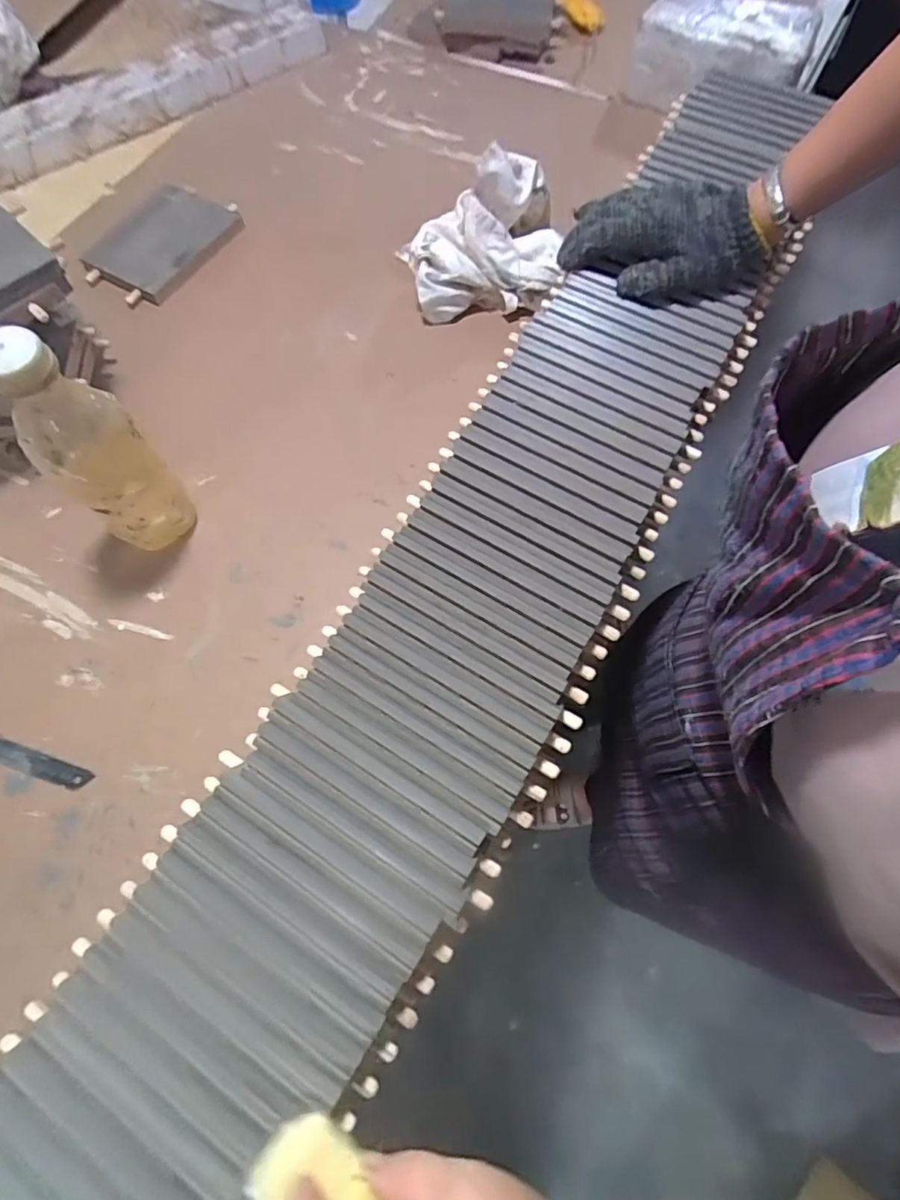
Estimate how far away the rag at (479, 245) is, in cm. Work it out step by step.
Opposite edges: (492, 142), (492, 312)
Real span ≈ 18.2 cm
Span in pixels = 312 - 142 = 170 px
Focal length ≈ 560 px
Distance from the camera = focal length * real span / span in pixels = 560 * 18.2 / 170 = 60.0 cm
